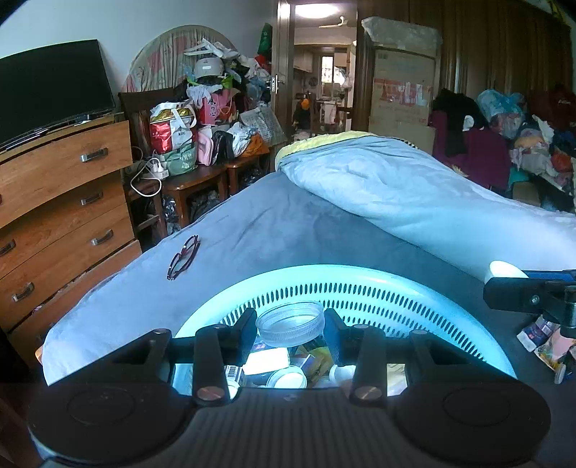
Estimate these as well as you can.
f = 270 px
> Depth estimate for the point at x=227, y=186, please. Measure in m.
1.62
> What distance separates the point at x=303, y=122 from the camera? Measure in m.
2.48
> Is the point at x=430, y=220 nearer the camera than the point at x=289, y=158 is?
yes
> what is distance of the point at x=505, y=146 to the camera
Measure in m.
1.22
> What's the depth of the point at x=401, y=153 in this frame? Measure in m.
1.01
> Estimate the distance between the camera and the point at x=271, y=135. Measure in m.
1.86
